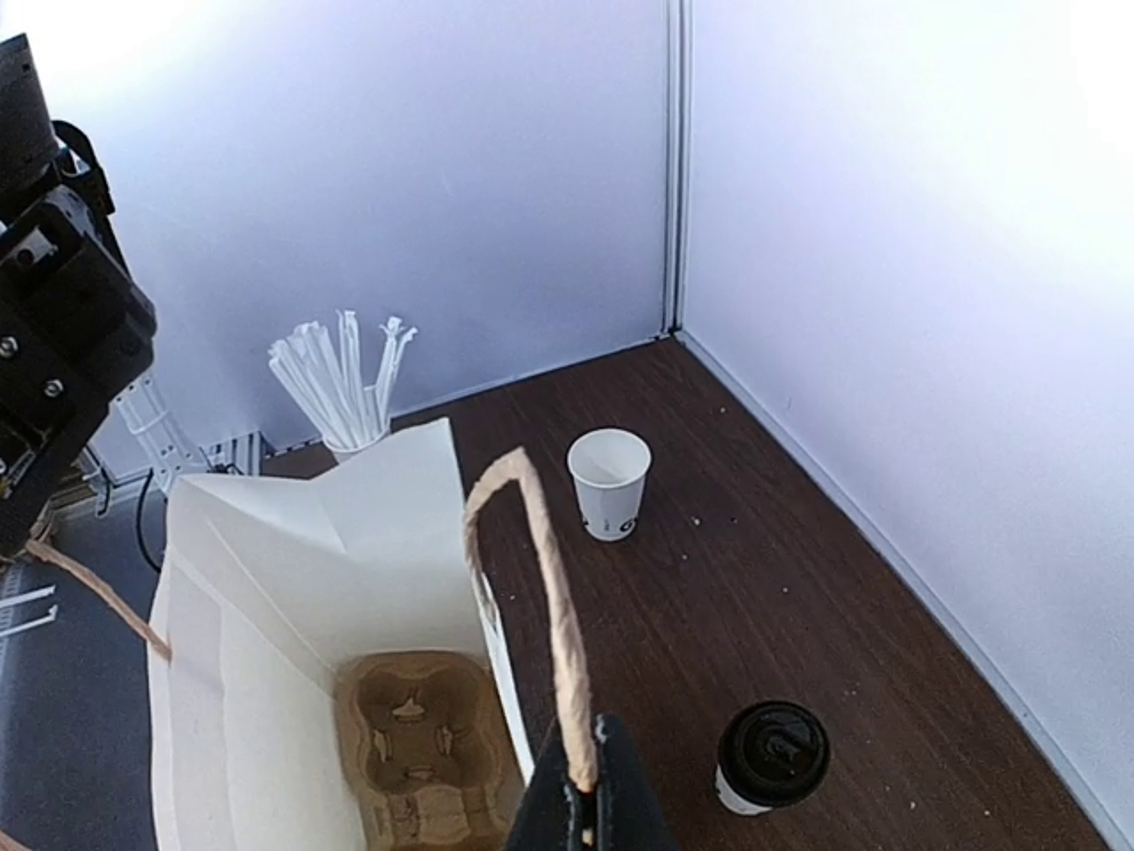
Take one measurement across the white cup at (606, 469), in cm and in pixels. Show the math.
Actual size ≈ 12.4 cm
Opposite edges: (590, 533), (616, 430)
Size in pixels = √((616 − 590)² + (533 − 430)²) = 106 px
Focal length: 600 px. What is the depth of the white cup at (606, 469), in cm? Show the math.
Depth = focal length × actual size / size in pixels = 600 × 12.4 / 106 = 70.2 cm
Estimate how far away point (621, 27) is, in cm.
70.2
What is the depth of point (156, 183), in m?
0.579
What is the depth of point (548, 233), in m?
0.869
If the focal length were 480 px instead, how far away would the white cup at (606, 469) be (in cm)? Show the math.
Depth = focal length × actual size / size in pixels = 480 × 12.4 / 106 = 56.2 cm
